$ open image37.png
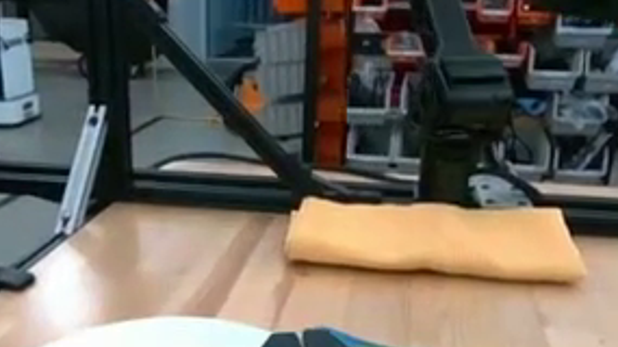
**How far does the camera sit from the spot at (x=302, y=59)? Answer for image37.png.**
~2732 millimeters

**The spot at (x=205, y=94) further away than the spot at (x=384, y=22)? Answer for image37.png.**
Nope

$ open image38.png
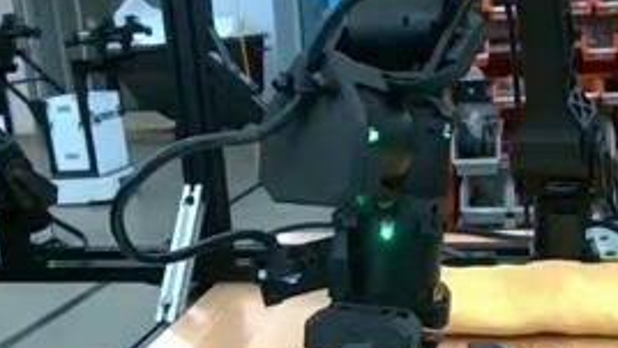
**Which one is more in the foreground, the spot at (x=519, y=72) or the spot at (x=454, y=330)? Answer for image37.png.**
The spot at (x=454, y=330)

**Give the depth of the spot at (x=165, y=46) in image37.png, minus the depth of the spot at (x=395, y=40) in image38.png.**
304 millimeters

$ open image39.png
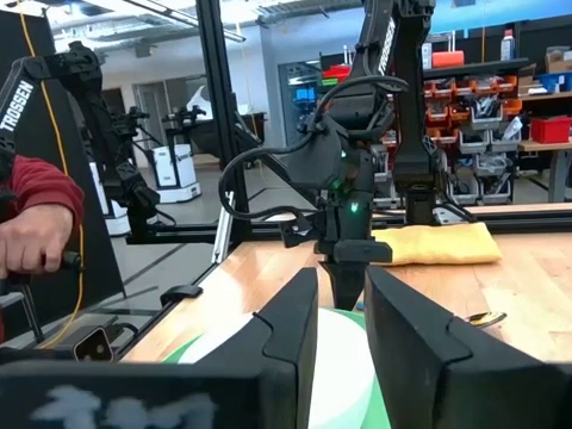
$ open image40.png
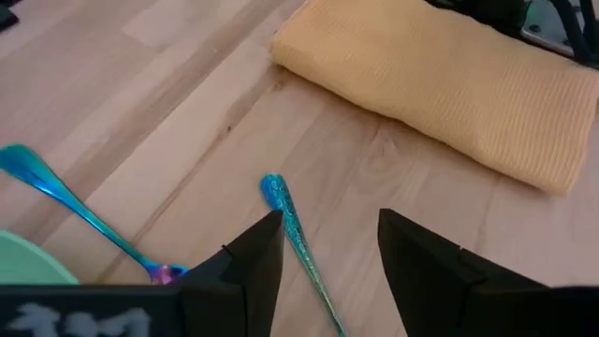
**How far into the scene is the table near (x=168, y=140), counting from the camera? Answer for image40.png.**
~215 millimeters

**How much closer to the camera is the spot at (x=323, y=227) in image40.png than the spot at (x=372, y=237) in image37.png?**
433 millimeters

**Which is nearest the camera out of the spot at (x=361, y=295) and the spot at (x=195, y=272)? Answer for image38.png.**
The spot at (x=361, y=295)

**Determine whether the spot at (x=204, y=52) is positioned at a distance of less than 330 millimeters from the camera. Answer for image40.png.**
Yep

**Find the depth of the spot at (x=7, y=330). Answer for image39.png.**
~2106 millimeters

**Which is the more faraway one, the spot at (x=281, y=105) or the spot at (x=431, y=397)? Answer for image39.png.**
The spot at (x=281, y=105)

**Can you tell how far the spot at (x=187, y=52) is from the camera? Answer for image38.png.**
~747 millimeters

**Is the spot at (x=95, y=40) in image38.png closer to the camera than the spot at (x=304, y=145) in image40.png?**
Nope

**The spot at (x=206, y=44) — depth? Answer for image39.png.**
~708 millimeters

